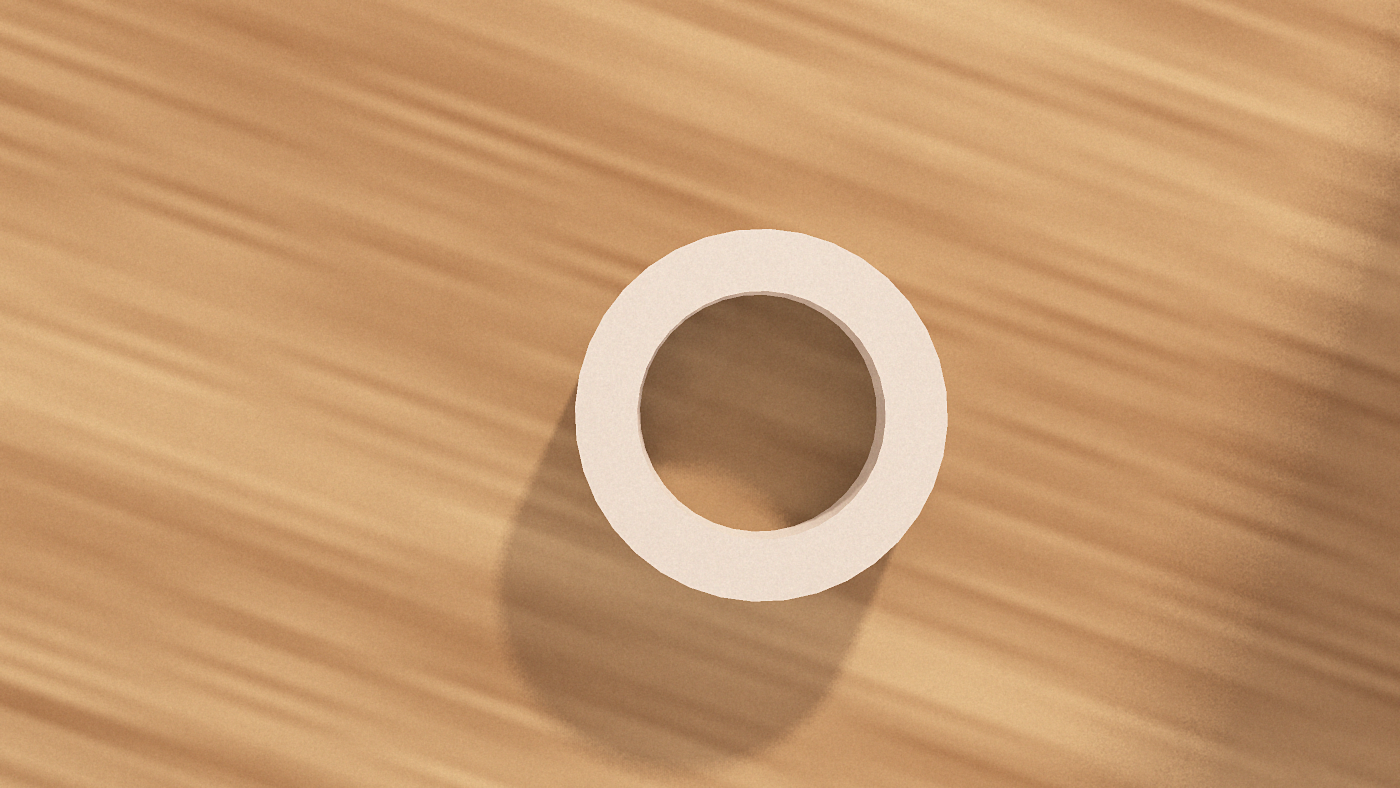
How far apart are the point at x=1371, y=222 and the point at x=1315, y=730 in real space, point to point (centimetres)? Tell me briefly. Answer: Estimated: 6.9 cm.
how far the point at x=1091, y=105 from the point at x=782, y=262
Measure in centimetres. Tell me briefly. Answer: Somewhere around 5.1 cm.
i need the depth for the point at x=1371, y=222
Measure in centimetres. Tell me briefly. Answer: Approximately 39.6 cm.
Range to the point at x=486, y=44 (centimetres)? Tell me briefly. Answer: 39.5 cm, roughly.
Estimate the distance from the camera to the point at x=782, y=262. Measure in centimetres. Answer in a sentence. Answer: The point at x=782, y=262 sits about 37.7 cm away.
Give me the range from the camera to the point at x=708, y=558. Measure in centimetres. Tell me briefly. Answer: Roughly 37.7 cm from the viewpoint.
